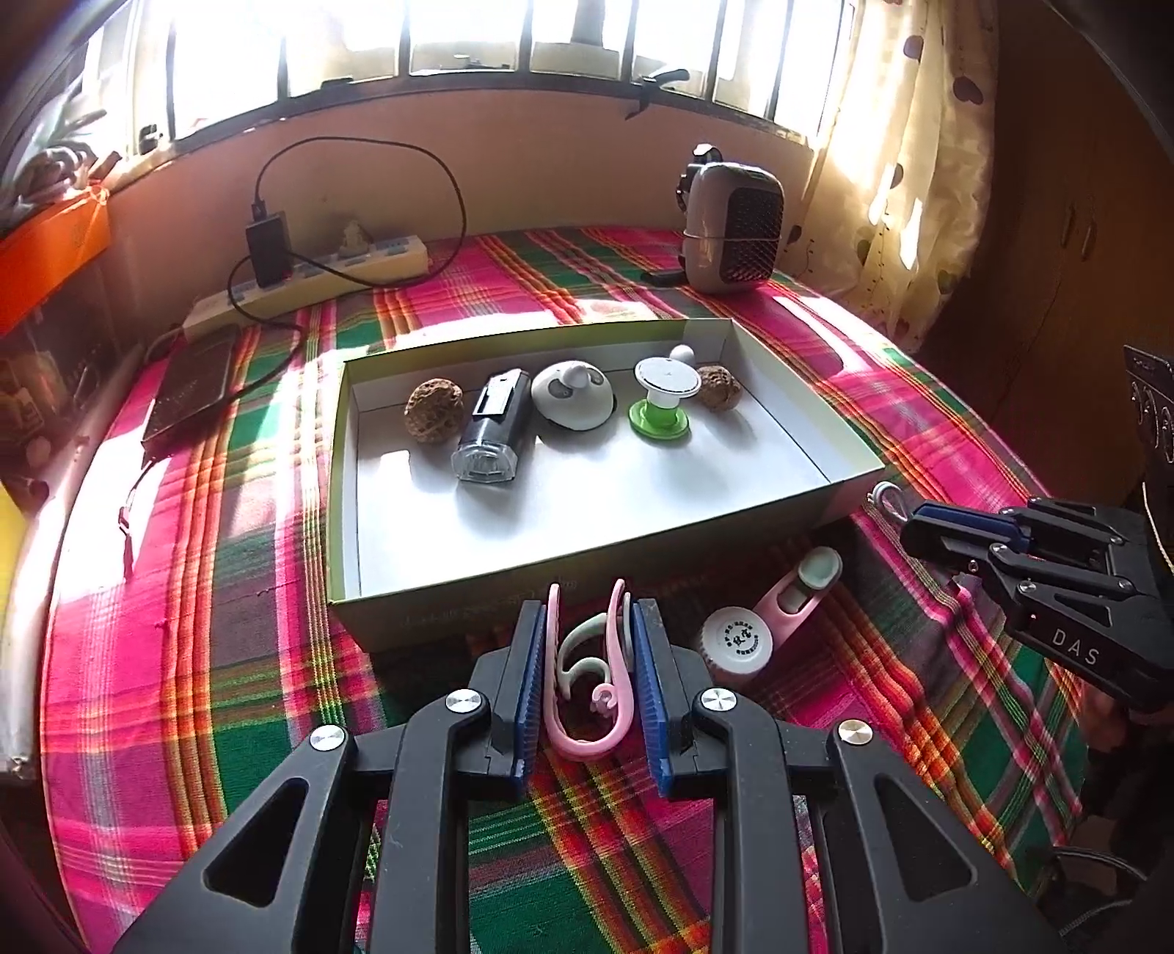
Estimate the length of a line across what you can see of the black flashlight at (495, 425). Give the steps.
Physical size ≈ 2.4 cm
Endpoints: (470, 420), (522, 432)
Size in pixels = √((522 - 470)² + (432 - 420)²) = 53 px
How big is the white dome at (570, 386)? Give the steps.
Physical size ≈ 3.9 cm
Endpoints: (562, 361), (585, 432)
Size in pixels = √((585 - 562)² + (432 - 361)²) = 75 px
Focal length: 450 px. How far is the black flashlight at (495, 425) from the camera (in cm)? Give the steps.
Depth = focal length × physical size / size in pixels = 450 × 2.4 / 53 = 20.4 cm
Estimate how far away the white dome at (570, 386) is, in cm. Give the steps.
Depth = focal length × physical size / size in pixels = 450 × 3.9 / 75 = 23.4 cm
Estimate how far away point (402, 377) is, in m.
0.225
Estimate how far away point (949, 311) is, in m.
0.635
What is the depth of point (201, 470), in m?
0.191
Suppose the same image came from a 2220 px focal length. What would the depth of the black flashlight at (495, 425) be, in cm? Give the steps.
Depth = focal length × physical size / size in pixels = 2220 × 2.4 / 53 = 100.5 cm
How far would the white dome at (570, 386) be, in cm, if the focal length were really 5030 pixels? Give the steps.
Depth = focal length × physical size / size in pixels = 5030 × 3.9 / 75 = 261.6 cm
